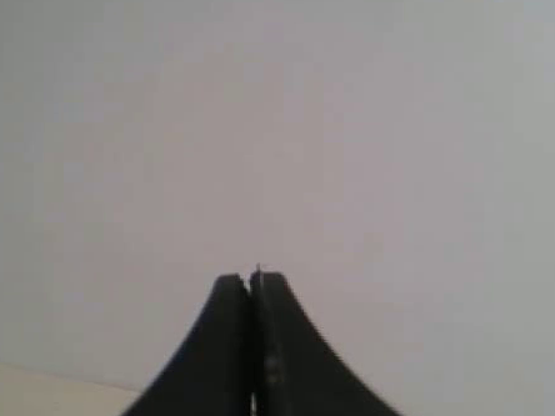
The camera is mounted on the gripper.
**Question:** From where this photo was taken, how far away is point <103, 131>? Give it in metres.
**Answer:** Approximately 0.61 m.

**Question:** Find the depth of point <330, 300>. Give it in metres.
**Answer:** Approximately 0.72 m.

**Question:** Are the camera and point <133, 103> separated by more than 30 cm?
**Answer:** Yes.

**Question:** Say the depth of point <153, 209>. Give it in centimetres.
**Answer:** Approximately 65 cm.

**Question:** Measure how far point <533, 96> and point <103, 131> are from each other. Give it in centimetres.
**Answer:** Approximately 47 cm.

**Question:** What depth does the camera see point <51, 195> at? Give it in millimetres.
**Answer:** Approximately 623 mm.

